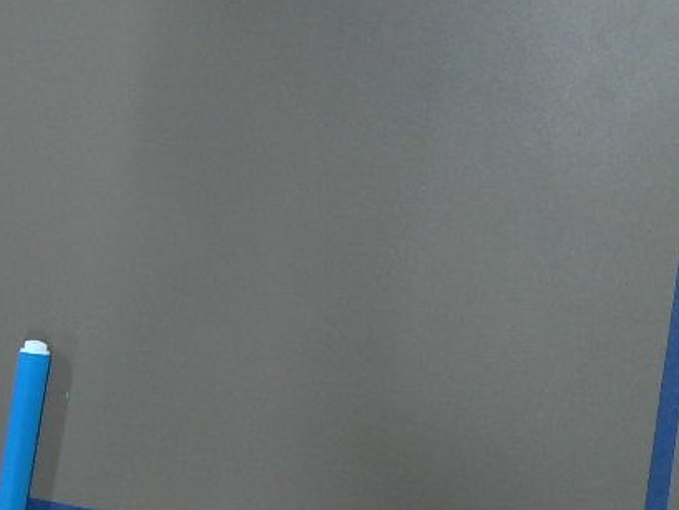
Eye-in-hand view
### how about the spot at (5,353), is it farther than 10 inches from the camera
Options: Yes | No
Yes

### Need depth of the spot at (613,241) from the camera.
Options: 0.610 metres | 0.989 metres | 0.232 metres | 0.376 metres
0.376 metres

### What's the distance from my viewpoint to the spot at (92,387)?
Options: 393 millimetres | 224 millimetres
393 millimetres

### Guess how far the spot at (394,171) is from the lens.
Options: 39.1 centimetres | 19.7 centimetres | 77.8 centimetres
39.1 centimetres

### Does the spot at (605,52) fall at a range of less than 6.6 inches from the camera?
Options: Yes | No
No

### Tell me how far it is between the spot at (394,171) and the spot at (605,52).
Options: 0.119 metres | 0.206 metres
0.119 metres

